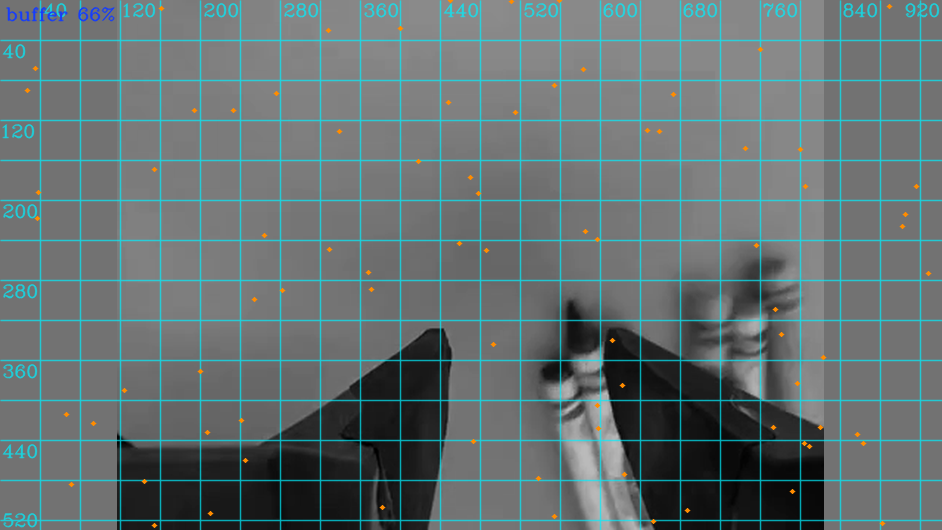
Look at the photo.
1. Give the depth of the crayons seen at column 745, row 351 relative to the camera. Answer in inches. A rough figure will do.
In this image, the depth of the crayons seen at column 745, row 351 is roughly 5 in.
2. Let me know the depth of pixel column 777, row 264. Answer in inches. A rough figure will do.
The range from the camera to pixel column 777, row 264 is 5 in.
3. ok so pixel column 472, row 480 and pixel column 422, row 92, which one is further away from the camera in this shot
Between pixel column 472, row 480 and pixel column 422, row 92, the one lying at greater depth is pixel column 472, row 480.
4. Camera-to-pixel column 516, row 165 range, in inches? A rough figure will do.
Measured from the camera, pixel column 516, row 165 is 5 in away.
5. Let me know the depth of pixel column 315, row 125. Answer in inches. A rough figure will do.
Looking through the camera, pixel column 315, row 125 is about 4 in away.
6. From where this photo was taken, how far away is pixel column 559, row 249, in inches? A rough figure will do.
In camera coordinates, pixel column 559, row 249 has a depth of 5 in.
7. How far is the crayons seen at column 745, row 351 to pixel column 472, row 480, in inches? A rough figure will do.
A straight line from the crayons seen at column 745, row 351 to pixel column 472, row 480 would be 4 in long.
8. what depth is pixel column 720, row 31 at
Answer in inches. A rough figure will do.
The estimated depth of pixel column 720, row 31 from the camera is 4 in.
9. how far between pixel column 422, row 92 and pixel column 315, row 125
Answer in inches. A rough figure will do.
The vector from pixel column 422, row 92 to pixel column 315, row 125 has a length of 1 in.
